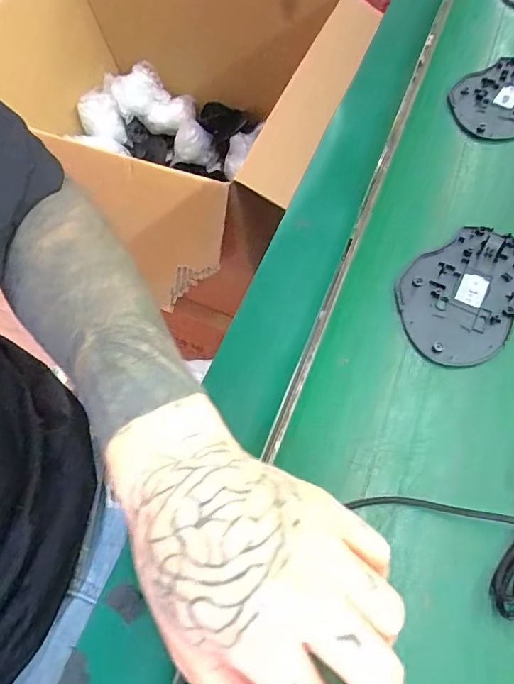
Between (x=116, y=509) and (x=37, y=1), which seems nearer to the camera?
(x=116, y=509)

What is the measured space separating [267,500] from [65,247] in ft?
0.589

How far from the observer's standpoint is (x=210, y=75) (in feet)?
2.896

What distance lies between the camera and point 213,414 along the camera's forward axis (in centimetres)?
23.1

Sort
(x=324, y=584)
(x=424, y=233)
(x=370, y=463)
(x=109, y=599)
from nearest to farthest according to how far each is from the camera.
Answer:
(x=324, y=584) → (x=109, y=599) → (x=370, y=463) → (x=424, y=233)

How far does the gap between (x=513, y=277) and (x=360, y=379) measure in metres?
0.130

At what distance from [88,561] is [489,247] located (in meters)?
0.383

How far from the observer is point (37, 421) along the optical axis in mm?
377

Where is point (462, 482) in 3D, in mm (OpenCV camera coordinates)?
(112, 76, 254)

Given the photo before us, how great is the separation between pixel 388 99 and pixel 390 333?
8.15 inches

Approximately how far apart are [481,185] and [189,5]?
657 millimetres

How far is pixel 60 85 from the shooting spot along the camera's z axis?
1.091 m

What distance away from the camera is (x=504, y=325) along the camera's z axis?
29.1 cm

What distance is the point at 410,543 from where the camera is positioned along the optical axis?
0.245 metres

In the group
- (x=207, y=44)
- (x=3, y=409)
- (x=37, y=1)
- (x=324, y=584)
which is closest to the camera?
(x=324, y=584)

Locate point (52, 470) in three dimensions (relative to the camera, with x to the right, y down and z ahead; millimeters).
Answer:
(-152, 95, 361)

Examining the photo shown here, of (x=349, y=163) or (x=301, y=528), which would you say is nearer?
(x=301, y=528)

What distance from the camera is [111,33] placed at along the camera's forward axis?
92.3cm

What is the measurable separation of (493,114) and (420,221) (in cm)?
14.0

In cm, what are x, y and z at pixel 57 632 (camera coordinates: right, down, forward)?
(-14.9, 21.8, 37.1)

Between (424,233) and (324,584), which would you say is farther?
(424,233)

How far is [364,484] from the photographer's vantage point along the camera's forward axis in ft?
0.846

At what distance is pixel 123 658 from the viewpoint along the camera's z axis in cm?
22.7
